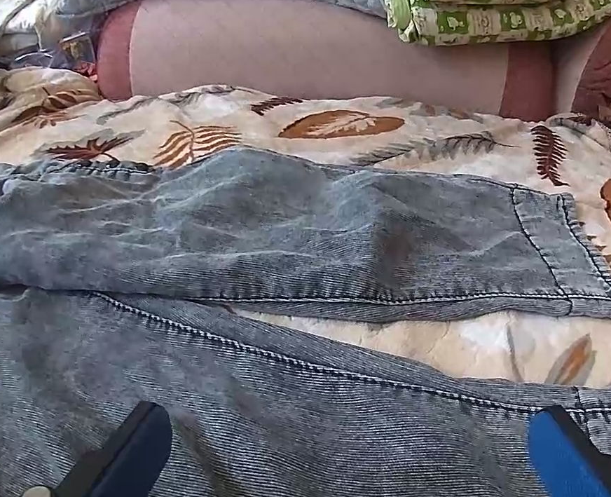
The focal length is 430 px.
- Tell me the distance from the camera to the surface at <317, 302>.
a. 23.9 cm
b. 12.8 cm
- a
- Please report the distance between the lens and the surface at <136, 342>.
a. 15.7 cm
b. 22.1 cm
- b
- Does the camera see the surface at <80, 427> from a shorter distance than the surface at <388, 293>?
a. No
b. Yes
- b
- Is the camera closer to the surface at <51, 225> than to the surface at <249, 339>?
a. Yes
b. No
- b
- How much is the distance from the surface at <317, 302> to the surface at <249, 339>?
a. 1.0 cm
b. 2.0 cm
c. 0.4 cm
d. 4.3 cm
- d
- Is the camera more than 7 cm away from the surface at <486, 463>?
a. No
b. Yes
- b
